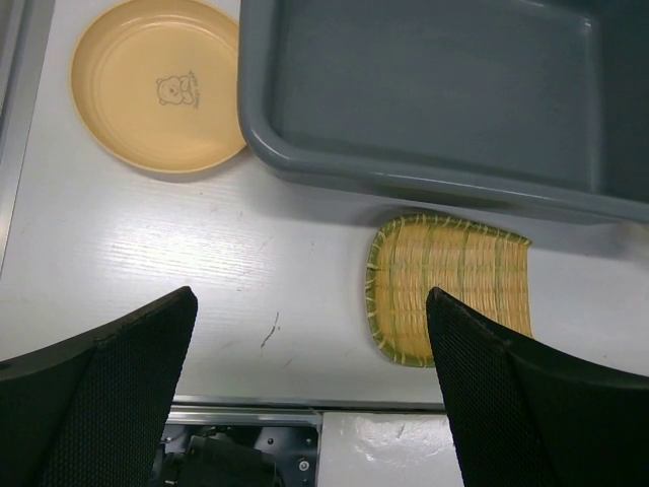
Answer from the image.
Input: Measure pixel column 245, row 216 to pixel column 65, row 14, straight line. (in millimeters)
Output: 284 millimeters.
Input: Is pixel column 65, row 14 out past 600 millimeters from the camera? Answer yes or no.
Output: No.
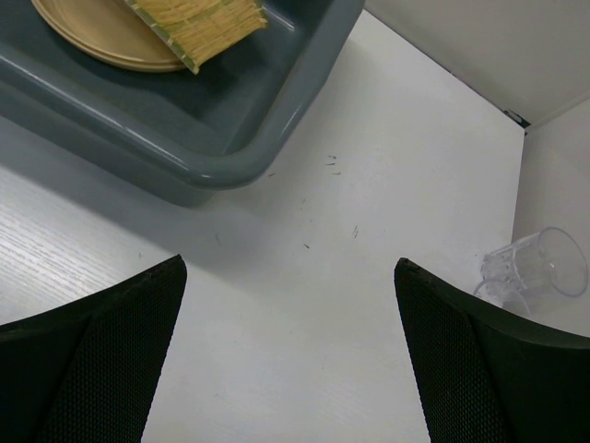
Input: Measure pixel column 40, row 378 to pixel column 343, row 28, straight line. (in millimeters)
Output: 320 millimeters.
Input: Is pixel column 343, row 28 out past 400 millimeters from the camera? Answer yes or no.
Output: No.
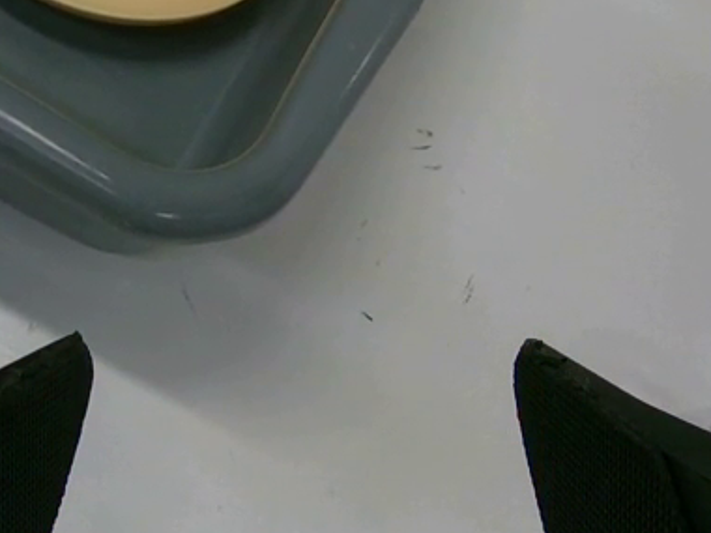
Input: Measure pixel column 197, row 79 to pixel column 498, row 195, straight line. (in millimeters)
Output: 191 millimeters.
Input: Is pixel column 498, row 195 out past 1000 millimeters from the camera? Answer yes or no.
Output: No.
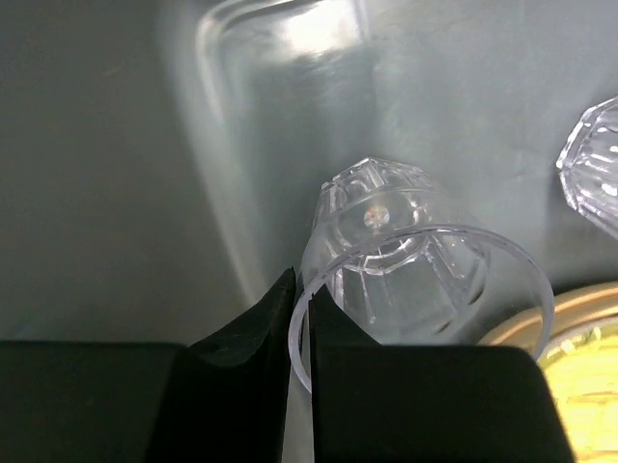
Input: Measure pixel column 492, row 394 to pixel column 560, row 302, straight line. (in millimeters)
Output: 203 millimeters.
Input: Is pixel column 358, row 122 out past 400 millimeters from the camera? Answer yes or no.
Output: No.
